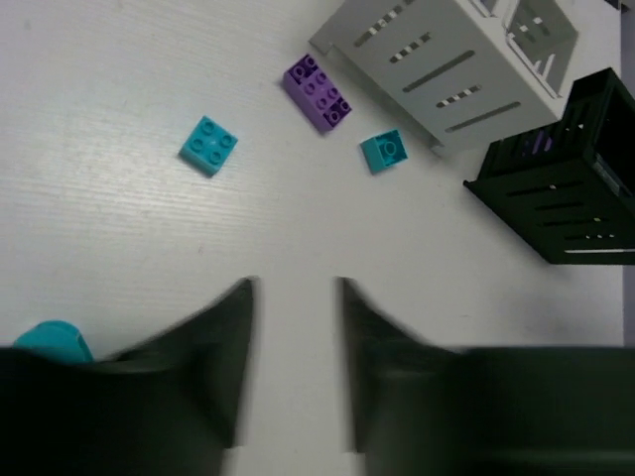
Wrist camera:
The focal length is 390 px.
Input: Would a person facing the camera see the square cyan brick at column 208, row 145 to the left of the small cyan brick at column 382, row 151?
Output: no
Input: Want the white container at column 456, row 59 farther from the image centre? Push it from which side, right or left?
Output: left
Input: Is the list [the square cyan brick at column 208, row 145, the small cyan brick at column 382, row 151] already sorted by image x from largest to smallest, with x growing rightward?
Output: no
